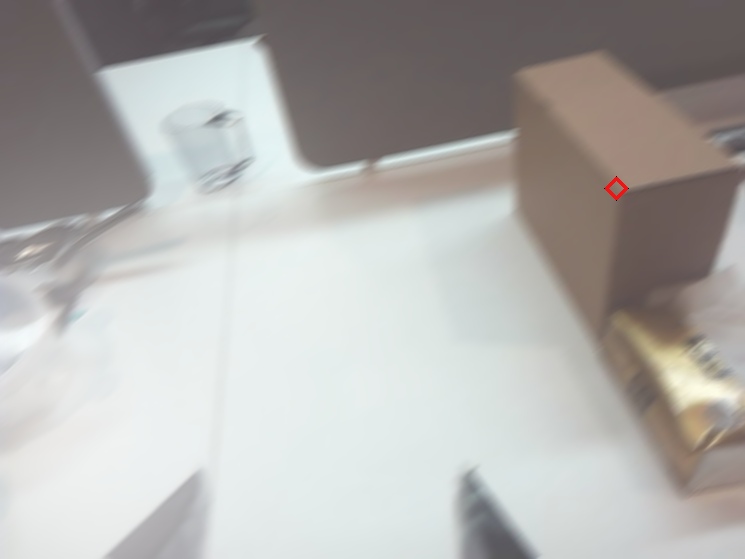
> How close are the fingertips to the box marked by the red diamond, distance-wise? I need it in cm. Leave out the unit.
34.8
